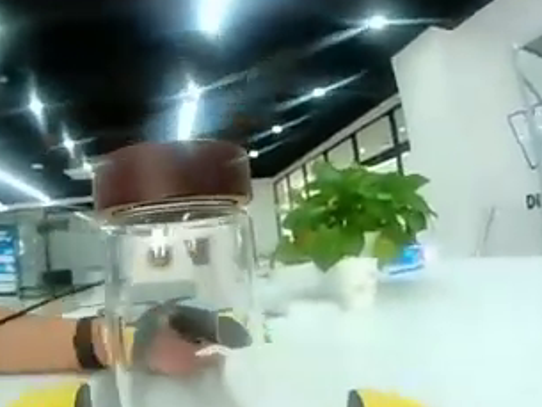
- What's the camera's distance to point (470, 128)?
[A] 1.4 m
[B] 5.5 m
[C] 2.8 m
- C
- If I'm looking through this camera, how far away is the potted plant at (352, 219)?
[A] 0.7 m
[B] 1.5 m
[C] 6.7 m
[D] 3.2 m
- A
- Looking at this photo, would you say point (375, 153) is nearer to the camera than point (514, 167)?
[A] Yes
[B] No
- B
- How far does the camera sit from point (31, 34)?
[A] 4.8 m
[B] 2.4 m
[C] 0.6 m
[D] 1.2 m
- B
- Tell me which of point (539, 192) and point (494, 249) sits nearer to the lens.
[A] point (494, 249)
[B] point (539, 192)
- B
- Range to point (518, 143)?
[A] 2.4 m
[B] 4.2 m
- A
